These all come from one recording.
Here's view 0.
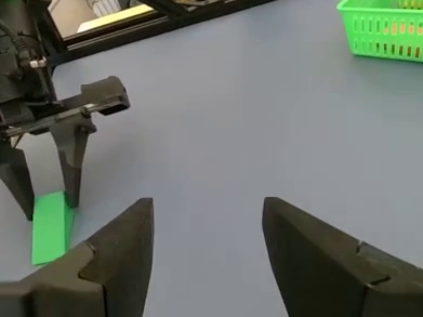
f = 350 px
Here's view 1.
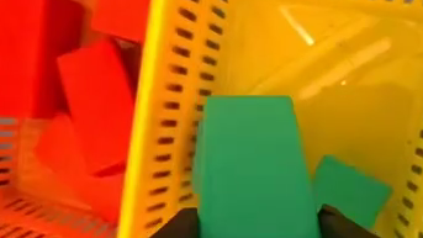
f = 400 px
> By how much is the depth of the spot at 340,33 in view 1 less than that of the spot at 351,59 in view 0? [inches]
7.3 inches
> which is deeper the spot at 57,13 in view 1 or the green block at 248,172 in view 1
The spot at 57,13 in view 1
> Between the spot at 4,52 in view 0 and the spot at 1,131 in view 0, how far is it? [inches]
About 2.6 inches
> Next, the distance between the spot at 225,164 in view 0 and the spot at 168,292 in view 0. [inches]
About 4.6 inches
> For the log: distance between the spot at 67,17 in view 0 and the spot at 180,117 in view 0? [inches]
About 123.0 inches
